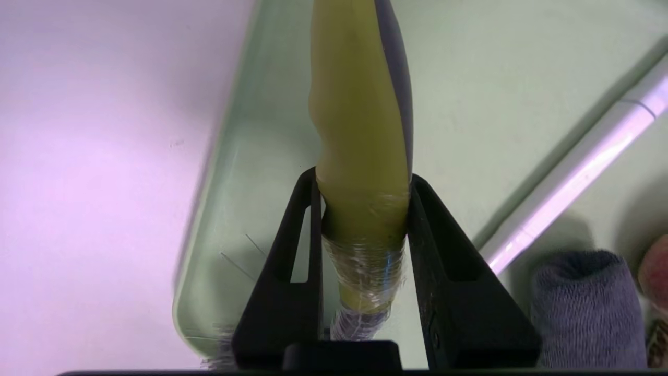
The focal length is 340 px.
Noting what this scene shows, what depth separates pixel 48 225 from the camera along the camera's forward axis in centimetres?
18.7

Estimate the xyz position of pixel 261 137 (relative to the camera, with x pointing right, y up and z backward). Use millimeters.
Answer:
(-38, 27, -176)

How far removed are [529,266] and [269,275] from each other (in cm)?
18.6

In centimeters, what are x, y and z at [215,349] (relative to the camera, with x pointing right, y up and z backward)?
(-7.4, -10.1, -21.2)

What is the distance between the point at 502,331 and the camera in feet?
0.211

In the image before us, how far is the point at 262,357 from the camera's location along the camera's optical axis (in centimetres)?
6.3

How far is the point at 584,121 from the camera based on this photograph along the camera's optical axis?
0.179m

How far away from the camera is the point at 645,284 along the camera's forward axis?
18.8cm

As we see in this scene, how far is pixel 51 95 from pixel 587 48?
271 mm

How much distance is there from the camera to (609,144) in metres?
0.168

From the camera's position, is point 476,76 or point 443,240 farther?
point 476,76

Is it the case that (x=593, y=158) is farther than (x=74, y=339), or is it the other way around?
(x=74, y=339)

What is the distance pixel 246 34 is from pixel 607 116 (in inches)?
7.37

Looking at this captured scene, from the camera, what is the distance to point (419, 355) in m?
0.221

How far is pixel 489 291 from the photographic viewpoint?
72 millimetres

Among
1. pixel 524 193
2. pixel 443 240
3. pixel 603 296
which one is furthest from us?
pixel 524 193

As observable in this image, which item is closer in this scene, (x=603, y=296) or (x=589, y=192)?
(x=603, y=296)

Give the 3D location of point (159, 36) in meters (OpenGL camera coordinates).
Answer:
(-0.084, 0.074, -0.161)

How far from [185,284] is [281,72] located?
0.440 feet

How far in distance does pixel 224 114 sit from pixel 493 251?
16.4 centimetres

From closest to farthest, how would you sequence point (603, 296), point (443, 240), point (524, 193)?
point (443, 240) < point (603, 296) < point (524, 193)

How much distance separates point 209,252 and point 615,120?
22.7cm

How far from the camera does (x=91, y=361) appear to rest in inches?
8.48
